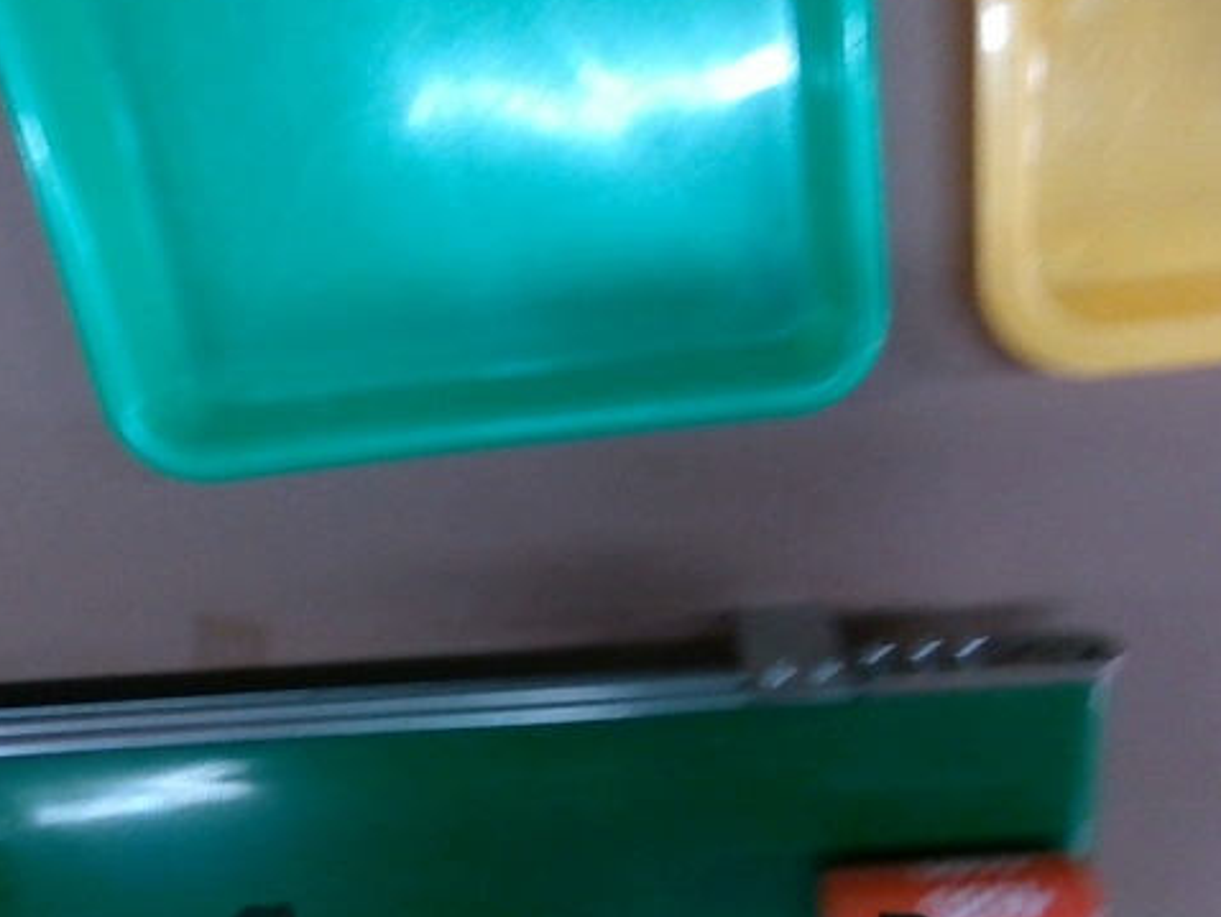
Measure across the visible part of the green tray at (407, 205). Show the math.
Physical span ~ 25.4 cm
Edge pixels: (44, 219), (882, 219)
Apparent span = 882 - 44 = 838 px
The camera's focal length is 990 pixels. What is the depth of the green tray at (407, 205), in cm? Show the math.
Distance from the camera = focal length * physical span / apparent span = 990 * 25.4 / 838 = 30.0 cm
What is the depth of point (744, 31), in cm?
29.6
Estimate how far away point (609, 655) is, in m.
0.372
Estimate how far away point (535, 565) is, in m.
0.360
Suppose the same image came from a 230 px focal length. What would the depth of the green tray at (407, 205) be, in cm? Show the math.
Distance from the camera = focal length * physical span / apparent span = 230 * 25.4 / 838 = 7.0 cm
